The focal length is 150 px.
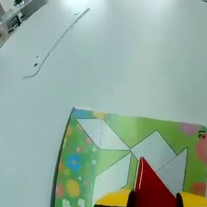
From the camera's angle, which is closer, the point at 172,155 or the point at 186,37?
the point at 172,155

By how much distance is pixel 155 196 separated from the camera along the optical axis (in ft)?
0.33

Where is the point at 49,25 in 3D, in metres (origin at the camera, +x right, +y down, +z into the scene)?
(-0.224, -0.289, 0.463)

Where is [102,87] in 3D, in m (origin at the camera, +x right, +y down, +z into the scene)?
(-0.002, -0.024, 0.217)

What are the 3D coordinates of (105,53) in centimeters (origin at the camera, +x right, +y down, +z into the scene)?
(-0.2, -9.1, 25.8)

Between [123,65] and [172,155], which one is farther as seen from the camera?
[123,65]

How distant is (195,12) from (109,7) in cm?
25.0

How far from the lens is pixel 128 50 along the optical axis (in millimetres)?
244

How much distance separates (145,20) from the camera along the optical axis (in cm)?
28.8

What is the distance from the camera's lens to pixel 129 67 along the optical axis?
222 millimetres

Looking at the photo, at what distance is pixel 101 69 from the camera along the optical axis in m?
0.24

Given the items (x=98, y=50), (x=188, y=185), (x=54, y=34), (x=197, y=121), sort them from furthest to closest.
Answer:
(x=54, y=34), (x=98, y=50), (x=197, y=121), (x=188, y=185)

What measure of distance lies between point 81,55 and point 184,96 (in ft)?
0.67

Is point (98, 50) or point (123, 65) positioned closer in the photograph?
point (123, 65)

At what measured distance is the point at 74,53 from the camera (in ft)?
0.95

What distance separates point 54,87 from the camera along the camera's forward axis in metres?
0.26

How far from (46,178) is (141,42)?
0.27 meters

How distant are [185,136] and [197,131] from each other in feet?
0.06

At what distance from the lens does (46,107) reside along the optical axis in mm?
239

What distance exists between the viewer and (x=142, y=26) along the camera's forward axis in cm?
27.7

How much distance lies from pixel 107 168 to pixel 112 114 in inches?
2.61

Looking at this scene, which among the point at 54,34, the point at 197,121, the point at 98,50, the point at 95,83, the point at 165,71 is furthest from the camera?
the point at 54,34

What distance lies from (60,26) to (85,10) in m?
0.10
